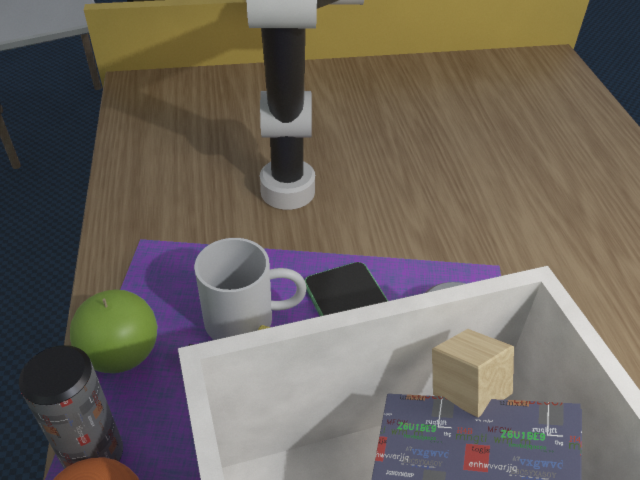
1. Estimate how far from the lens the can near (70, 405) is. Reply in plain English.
The camera depth at the can near (70, 405) is 48.6 cm.
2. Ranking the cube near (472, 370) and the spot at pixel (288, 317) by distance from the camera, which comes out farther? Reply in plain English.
Of the cube near (472, 370) and the spot at pixel (288, 317), the more distant from the viewpoint is the spot at pixel (288, 317).
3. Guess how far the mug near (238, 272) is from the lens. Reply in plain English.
The mug near (238, 272) lies at roughly 69.7 cm from the camera.
